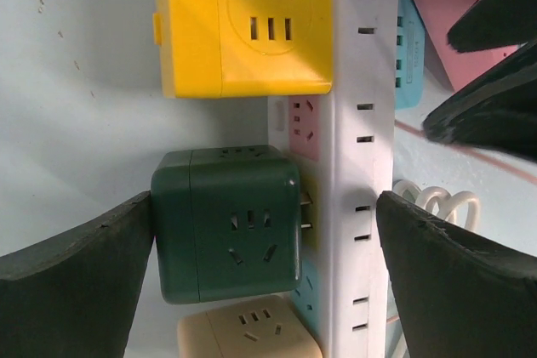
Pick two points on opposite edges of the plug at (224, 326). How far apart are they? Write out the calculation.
True span ≈ 5.7 cm
Edge pixels: (178, 326), (303, 326)
Span in the image = 303 − 178 = 125 px
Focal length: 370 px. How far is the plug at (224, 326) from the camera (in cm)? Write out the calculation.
Depth = focal length × true span / span in the image = 370 × 5.7 / 125 = 16.9 cm
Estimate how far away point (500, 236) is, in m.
0.309
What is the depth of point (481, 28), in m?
0.171
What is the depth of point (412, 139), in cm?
25.8
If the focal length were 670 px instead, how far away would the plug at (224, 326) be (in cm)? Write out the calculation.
Depth = focal length × true span / span in the image = 670 × 5.7 / 125 = 30.6 cm
